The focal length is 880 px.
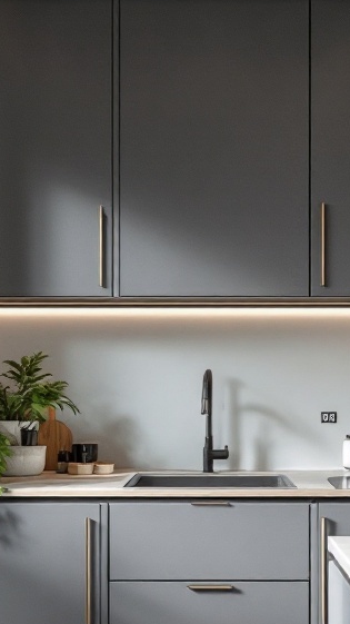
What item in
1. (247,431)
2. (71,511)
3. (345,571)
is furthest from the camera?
(247,431)

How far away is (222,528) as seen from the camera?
2.67 metres

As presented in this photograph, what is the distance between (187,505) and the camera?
2.67 meters

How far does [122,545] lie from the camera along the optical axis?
8.77 feet

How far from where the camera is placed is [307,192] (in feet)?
9.79

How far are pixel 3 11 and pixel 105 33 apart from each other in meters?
0.35

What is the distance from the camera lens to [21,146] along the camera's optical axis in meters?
3.03

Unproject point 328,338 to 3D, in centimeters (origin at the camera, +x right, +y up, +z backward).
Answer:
(58, -10, -332)

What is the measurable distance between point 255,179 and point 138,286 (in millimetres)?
535

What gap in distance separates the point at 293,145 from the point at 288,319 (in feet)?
2.23

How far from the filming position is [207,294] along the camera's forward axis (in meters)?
2.99

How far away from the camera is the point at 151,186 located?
3.00 metres

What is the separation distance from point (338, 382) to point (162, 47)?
1.36 meters

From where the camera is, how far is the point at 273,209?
2.99 meters

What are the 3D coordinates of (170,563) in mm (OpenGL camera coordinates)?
(-14, -772, -2668)

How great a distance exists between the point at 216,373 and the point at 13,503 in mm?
968

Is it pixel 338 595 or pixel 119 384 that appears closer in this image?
pixel 338 595

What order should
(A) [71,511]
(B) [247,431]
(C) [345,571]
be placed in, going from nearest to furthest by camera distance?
(C) [345,571] → (A) [71,511] → (B) [247,431]

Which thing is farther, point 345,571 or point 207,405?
point 207,405

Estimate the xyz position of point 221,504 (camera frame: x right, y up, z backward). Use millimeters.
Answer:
(143, -590, -2670)

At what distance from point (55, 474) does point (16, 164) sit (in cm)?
109

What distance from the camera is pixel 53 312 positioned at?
11.0 ft
